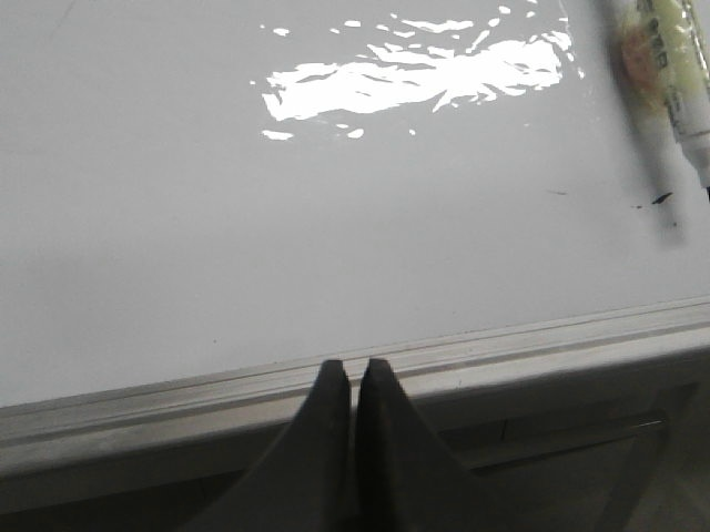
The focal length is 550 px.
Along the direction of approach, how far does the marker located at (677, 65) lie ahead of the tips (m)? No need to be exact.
0.10 m.

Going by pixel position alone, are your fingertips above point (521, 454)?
Yes.

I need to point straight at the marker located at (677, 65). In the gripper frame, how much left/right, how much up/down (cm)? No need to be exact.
11 cm right and 6 cm up.

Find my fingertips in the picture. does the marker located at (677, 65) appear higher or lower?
Higher.

